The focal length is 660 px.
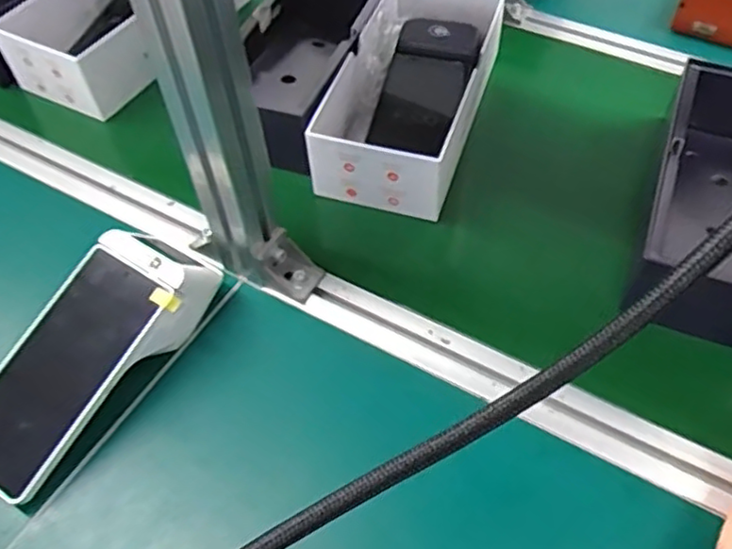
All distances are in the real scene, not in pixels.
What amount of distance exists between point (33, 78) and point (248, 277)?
0.36 meters

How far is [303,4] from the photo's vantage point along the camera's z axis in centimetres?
70.4

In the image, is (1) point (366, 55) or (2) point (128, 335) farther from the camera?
(1) point (366, 55)

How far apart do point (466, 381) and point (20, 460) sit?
30.3 cm

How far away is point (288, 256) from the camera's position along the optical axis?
0.54 metres

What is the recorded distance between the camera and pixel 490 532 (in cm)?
41.7

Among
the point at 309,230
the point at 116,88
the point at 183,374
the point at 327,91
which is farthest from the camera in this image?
the point at 116,88

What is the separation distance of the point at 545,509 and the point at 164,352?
11.39 inches

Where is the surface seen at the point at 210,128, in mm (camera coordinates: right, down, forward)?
(-100, -94, 428)

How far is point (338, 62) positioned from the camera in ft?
2.01

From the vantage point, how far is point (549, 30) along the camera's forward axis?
0.78 m

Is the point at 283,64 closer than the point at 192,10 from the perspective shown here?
No

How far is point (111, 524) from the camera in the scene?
43.4 centimetres

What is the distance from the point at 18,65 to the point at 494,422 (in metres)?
0.73

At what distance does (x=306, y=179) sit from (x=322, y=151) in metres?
0.06

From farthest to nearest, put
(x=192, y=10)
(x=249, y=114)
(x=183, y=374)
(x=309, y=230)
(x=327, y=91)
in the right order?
(x=309, y=230) → (x=327, y=91) → (x=183, y=374) → (x=249, y=114) → (x=192, y=10)

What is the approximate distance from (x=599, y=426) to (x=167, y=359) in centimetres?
32.1

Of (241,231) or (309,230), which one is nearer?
(241,231)

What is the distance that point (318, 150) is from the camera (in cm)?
54.9

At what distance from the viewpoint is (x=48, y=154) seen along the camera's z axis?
632mm

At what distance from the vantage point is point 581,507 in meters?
0.42

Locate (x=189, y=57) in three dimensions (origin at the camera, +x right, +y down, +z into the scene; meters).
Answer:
(-0.099, -0.122, 0.374)

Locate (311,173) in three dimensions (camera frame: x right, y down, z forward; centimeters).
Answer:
(-4.8, -8.9, 58.0)
